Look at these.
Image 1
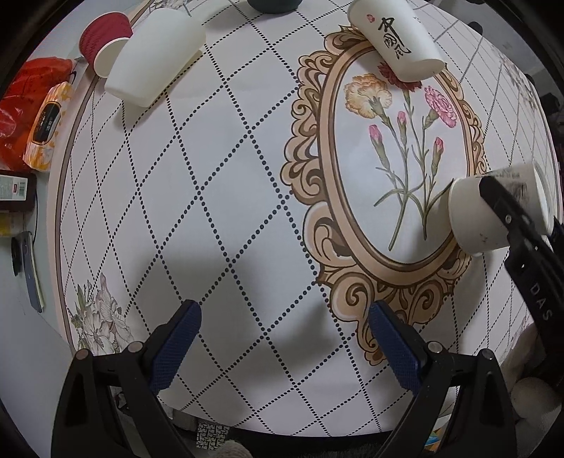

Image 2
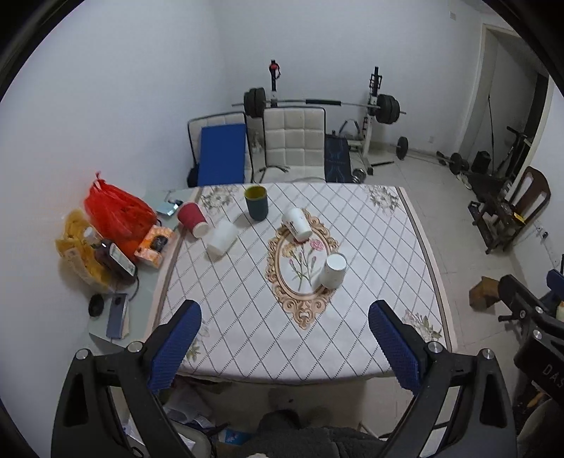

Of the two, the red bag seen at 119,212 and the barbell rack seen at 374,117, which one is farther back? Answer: The barbell rack.
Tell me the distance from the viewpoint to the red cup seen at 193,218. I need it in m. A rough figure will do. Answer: Roughly 0.67 m.
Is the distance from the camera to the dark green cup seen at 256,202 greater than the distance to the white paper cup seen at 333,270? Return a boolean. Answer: True
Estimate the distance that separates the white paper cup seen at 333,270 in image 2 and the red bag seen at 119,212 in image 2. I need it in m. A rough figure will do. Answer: Roughly 0.71 m.
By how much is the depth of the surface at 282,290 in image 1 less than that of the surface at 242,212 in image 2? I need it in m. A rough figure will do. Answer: 0.60 m.
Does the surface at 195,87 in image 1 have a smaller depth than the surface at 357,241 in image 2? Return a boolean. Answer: True
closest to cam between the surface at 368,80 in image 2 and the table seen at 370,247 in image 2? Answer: The table seen at 370,247 in image 2.
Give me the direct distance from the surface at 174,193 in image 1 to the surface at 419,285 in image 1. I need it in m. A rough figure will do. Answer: Roughly 0.23 m.
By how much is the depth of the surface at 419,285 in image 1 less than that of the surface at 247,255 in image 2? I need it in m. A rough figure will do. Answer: 0.49 m.
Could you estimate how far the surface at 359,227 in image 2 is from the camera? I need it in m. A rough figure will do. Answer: Roughly 0.70 m.
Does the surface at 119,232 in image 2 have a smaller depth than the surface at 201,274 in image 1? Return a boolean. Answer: False
